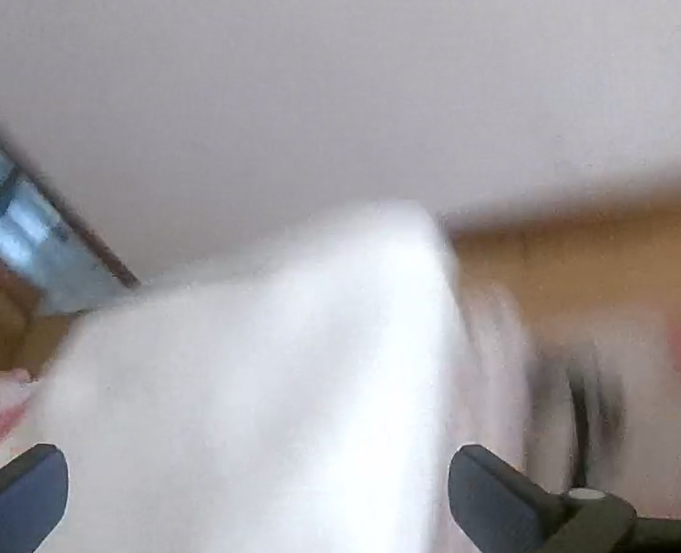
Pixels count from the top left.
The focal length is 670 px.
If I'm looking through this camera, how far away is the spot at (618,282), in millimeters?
approx. 1097 millimeters
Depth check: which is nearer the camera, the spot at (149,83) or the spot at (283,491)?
the spot at (283,491)
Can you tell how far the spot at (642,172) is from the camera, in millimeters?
approx. 1119 millimeters
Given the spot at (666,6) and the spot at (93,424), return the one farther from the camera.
the spot at (666,6)
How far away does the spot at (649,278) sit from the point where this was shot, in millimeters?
approx. 1062 millimeters
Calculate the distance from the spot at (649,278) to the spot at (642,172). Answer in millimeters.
approx. 193 millimeters
